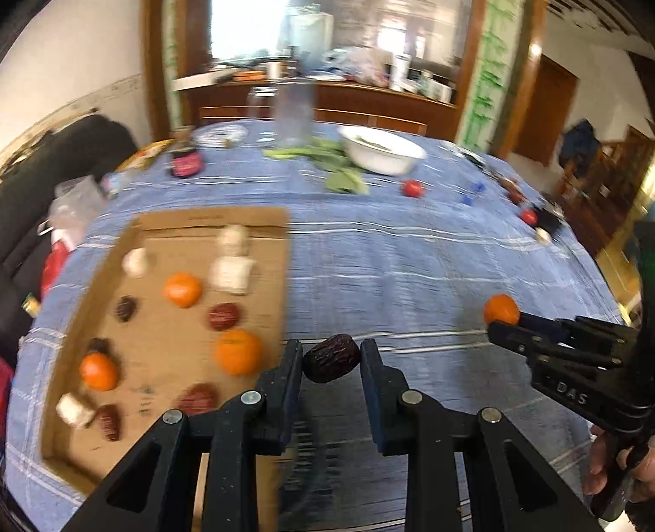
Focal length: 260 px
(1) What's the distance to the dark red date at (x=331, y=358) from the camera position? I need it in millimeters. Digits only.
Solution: 110
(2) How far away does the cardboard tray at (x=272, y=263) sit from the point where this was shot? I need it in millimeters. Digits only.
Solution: 269
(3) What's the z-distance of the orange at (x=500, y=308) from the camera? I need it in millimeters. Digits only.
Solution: 170
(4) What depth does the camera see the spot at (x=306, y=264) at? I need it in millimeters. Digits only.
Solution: 273
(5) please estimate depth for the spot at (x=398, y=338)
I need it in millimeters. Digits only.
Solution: 219
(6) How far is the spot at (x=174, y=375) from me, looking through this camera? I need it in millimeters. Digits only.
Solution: 174
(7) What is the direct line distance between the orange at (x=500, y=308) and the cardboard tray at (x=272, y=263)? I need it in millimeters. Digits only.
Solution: 217
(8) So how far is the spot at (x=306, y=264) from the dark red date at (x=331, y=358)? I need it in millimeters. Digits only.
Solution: 170
